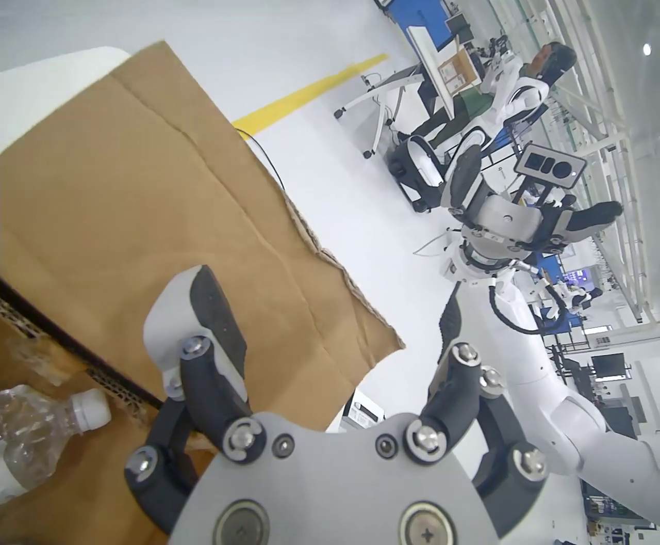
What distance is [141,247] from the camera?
0.377 ft

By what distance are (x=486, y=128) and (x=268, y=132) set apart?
5.836 feet

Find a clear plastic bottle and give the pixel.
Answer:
[47,439]

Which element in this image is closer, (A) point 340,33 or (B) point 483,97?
(B) point 483,97

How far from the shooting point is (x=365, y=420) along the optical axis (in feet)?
3.799

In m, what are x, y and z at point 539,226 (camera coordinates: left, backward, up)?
(-0.196, -0.229, 0.044)

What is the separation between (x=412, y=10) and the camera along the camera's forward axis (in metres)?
4.012

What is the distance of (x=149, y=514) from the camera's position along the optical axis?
0.055 m

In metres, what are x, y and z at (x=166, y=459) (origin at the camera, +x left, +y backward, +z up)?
(0.047, -0.064, -0.051)

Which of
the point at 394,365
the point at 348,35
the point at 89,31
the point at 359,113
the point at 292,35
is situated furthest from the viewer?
the point at 348,35

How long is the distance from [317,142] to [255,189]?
1.792m

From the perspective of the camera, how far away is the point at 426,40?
5.870ft

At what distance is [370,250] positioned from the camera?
1.811 metres

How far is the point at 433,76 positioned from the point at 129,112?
79.21 inches

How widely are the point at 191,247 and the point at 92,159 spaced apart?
0.206ft

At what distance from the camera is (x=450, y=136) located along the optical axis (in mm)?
2346

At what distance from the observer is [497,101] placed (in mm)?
1767

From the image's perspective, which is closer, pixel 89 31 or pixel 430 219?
pixel 89 31
